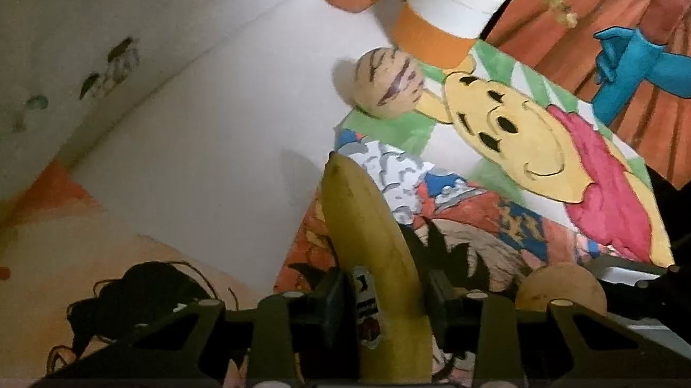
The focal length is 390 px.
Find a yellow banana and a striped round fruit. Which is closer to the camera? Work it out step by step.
Yellow banana: at (371, 248), depth ≈ 14.8 cm
Striped round fruit: at (388, 76), depth ≈ 25.1 cm
Comparison: 14.8 < 25.1
Closer to the camera: yellow banana
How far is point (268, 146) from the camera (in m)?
0.223
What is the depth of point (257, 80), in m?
0.255
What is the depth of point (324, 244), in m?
0.199
